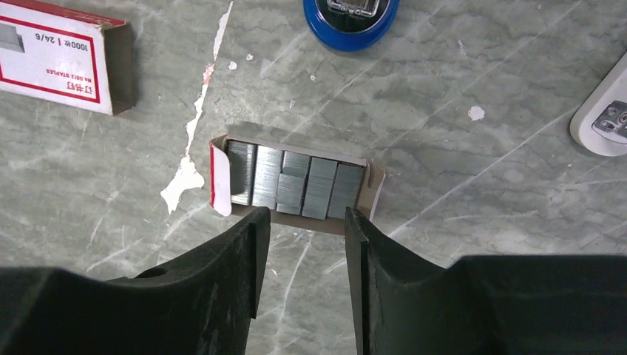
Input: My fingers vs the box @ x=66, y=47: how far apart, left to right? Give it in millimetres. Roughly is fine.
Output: 97 millimetres to the left to line up with the box @ x=66, y=47.
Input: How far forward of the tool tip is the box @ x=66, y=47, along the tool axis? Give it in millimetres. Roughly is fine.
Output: Estimated 40 millimetres.
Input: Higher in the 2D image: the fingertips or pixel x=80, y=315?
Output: The fingertips are higher in the 2D image.
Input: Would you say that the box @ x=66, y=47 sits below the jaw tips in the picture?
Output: No.
